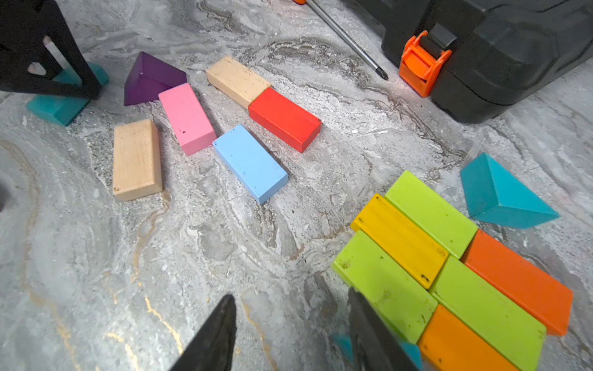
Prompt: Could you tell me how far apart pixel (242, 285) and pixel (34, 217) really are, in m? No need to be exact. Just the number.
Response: 0.16

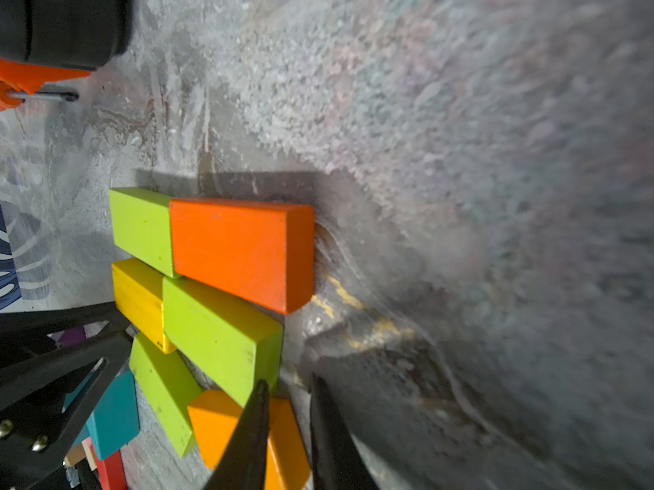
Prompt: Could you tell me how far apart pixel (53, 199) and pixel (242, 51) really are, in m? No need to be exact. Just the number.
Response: 0.25

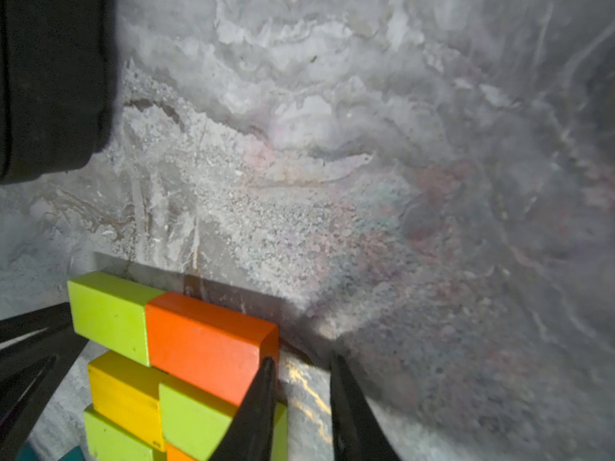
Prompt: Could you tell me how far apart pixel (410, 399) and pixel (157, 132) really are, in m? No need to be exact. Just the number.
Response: 0.14

